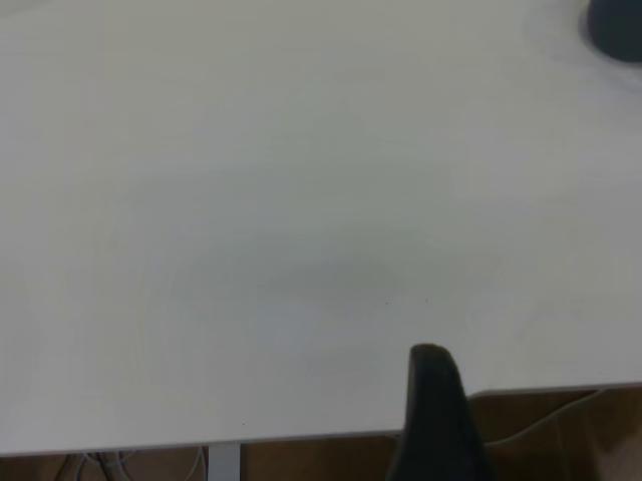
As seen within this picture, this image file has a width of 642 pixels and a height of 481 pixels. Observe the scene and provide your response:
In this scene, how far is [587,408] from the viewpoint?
1.266 m

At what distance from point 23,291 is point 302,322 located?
22.7 centimetres

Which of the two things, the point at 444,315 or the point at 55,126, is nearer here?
the point at 444,315

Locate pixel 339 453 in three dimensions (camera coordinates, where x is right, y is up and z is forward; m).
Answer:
(0.024, -0.422, 1.263)

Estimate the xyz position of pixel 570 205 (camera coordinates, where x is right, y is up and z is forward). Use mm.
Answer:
(201, 35, 513)

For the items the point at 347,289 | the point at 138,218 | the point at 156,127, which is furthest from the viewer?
the point at 156,127

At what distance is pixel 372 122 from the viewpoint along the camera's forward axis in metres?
0.560

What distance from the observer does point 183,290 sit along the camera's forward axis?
0.494 m

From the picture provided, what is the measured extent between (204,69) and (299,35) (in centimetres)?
10.0

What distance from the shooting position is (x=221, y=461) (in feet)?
4.223

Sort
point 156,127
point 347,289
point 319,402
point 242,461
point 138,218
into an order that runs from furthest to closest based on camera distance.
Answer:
point 242,461 → point 156,127 → point 138,218 → point 347,289 → point 319,402

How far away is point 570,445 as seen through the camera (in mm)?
1236

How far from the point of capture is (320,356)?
0.464 metres

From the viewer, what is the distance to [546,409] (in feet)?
4.166

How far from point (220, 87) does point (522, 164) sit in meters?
0.286

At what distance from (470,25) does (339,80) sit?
0.144m

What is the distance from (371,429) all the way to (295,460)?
88.2cm

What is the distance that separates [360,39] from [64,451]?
0.444 m

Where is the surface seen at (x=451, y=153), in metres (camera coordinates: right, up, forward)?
(0.109, 0.083, 0.541)

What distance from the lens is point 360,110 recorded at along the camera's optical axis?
566mm

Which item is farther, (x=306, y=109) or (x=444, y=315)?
(x=306, y=109)

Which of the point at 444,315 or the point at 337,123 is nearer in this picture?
the point at 444,315

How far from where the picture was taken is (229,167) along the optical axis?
1.786 feet
